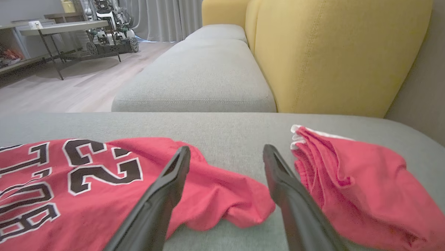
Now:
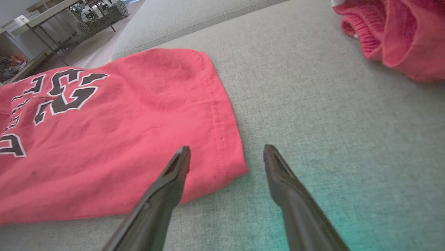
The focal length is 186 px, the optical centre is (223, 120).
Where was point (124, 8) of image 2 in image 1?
[135, 45]
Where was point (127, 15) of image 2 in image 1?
[136, 51]
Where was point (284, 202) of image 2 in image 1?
on the gripper
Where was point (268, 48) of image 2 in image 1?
[243, 163]
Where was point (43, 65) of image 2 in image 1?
[36, 66]
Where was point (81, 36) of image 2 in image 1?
[85, 55]
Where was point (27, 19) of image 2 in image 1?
[41, 26]
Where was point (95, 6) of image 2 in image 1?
[110, 34]
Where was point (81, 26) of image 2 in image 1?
[89, 46]
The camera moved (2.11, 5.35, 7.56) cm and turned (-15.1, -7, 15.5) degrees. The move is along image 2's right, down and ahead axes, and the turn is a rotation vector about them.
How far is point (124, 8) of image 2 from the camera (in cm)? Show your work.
Match in image 1: (135, 45)
Lens distortion: small
Without the rotation = (135, 45) rotated by (15.1, 7, -15.5) degrees = (127, 14)
Disparity in y = 14 - 8 = 6 px, too small to triangulate
Depth by eye ~ 244.9 cm
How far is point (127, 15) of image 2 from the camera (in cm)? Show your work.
Match in image 1: (136, 51)
Lens distortion: small
Without the rotation = (136, 51) rotated by (15.1, 7, -15.5) degrees = (131, 21)
Disparity in y = 21 - 15 = 6 px, too small to triangulate
Depth by eye ~ 242.8 cm
